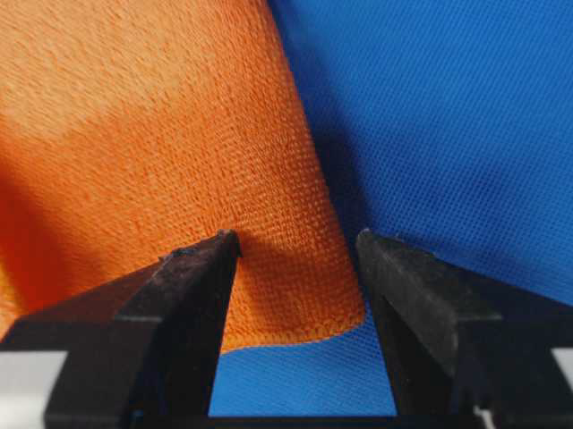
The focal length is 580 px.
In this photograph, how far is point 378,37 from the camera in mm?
165

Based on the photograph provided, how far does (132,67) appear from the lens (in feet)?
0.556

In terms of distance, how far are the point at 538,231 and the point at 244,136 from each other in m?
0.084

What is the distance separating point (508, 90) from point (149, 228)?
0.109 metres

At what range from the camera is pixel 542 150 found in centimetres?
15.5

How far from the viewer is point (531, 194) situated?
0.156 m

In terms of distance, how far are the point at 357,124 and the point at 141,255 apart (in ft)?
0.244

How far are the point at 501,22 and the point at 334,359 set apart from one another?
10.5cm

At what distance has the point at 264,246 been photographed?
167mm

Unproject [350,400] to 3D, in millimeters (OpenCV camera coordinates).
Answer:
(20, 52, 168)

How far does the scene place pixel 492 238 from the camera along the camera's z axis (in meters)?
0.158

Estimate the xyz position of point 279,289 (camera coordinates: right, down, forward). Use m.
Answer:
(-0.001, 0.019, 0.169)

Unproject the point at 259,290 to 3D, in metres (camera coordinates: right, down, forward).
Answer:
(-0.007, 0.020, 0.170)

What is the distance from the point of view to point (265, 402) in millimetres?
174

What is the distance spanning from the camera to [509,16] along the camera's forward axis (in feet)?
0.516

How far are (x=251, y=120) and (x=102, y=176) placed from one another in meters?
0.048

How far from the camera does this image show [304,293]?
16.8 centimetres

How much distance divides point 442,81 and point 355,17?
3.1 centimetres
